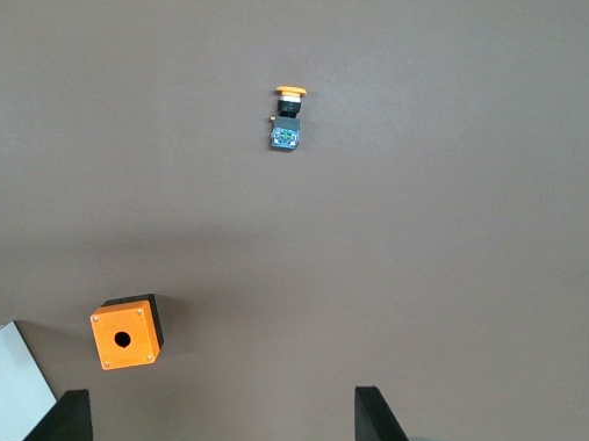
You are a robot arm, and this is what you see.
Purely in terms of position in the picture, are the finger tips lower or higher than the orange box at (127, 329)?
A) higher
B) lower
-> B)
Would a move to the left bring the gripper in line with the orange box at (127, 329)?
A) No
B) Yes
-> B)
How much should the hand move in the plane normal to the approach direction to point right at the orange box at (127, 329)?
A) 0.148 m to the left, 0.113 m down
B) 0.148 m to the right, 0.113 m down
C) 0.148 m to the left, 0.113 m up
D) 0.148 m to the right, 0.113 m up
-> A)
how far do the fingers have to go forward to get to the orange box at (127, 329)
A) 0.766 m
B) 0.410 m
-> B)
